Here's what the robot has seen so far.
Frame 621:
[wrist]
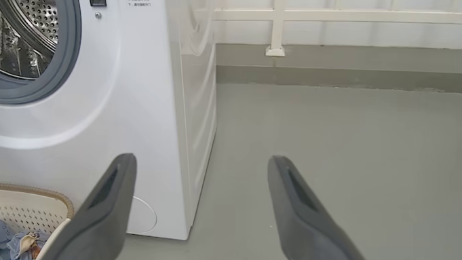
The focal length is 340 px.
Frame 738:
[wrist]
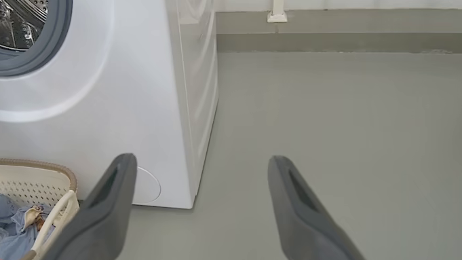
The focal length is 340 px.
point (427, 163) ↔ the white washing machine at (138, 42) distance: 62 cm
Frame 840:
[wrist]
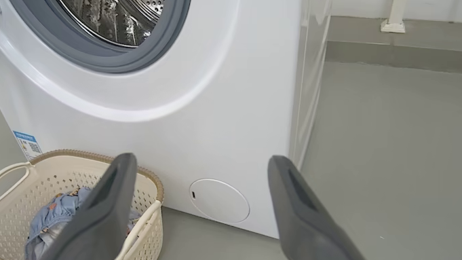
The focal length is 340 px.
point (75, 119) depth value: 56 cm
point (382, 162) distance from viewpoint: 74 cm
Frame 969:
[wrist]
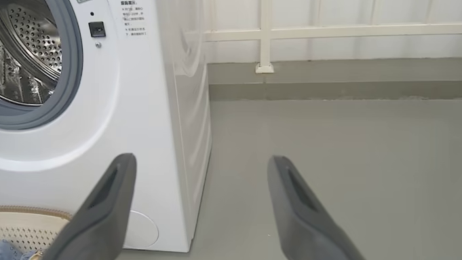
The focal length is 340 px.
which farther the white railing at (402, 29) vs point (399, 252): the white railing at (402, 29)
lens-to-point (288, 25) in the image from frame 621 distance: 128 cm
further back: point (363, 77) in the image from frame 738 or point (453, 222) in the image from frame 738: point (363, 77) in the image from frame 738
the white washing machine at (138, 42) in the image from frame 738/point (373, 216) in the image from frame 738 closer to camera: the white washing machine at (138, 42) in the image from frame 738
